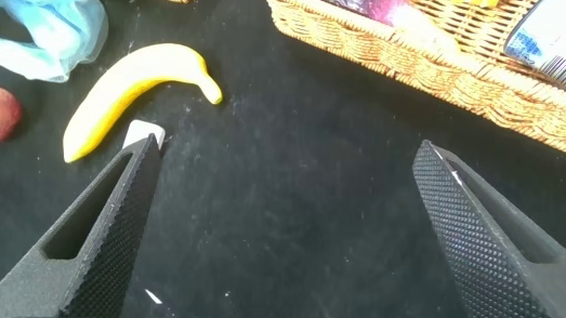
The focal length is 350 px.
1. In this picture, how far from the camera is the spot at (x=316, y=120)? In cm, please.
The depth is 30.0 centimetres.
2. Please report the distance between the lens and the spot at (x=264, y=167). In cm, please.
30.6 centimetres.
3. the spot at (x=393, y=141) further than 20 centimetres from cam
Yes.
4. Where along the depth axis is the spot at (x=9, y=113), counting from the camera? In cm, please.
Estimated at 39.5 centimetres.
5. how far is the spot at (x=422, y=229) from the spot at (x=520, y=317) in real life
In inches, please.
They're about 7.7 inches apart.
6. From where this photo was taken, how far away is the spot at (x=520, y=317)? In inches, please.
The spot at (x=520, y=317) sits about 2.8 inches away.
